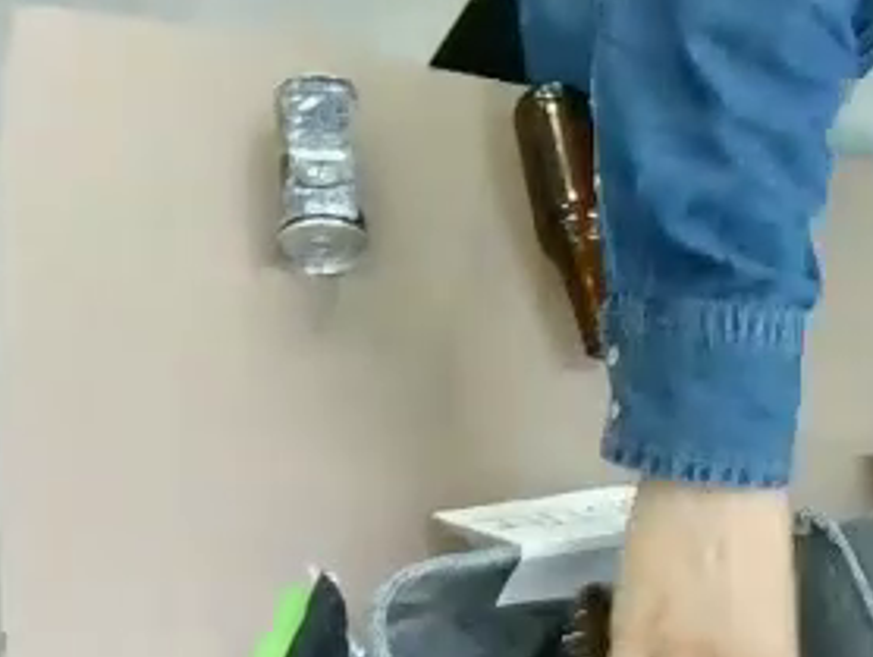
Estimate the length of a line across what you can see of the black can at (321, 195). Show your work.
Real size ≈ 11.8 cm
Edges: (321, 77), (321, 275)
Apparent size = 275 − 77 = 198 px
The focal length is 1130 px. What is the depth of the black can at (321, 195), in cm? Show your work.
Depth = focal length × real size ÷ apparent size = 1130 × 11.8 ÷ 198 = 67.3 cm
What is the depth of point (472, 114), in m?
0.80
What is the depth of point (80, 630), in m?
0.48
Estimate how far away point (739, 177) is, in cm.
46.5
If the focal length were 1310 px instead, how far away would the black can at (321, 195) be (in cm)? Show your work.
Depth = focal length × real size ÷ apparent size = 1310 × 11.8 ÷ 198 = 78.1 cm
